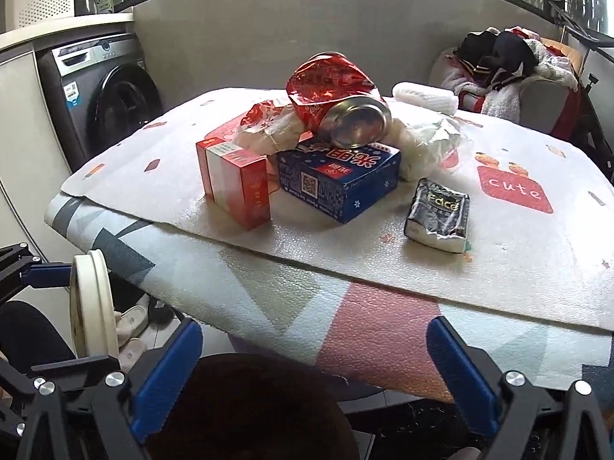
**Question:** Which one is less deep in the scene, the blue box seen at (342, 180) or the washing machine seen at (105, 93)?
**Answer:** the blue box

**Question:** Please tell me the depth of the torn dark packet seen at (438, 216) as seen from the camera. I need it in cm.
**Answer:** ~19.4 cm

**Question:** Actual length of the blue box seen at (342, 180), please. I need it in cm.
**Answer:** ~10.8 cm

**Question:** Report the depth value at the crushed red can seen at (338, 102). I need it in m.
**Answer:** ~0.194 m

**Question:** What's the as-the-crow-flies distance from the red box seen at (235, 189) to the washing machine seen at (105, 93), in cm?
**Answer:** ~90.1 cm

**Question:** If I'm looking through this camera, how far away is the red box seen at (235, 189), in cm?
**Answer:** ~20.8 cm

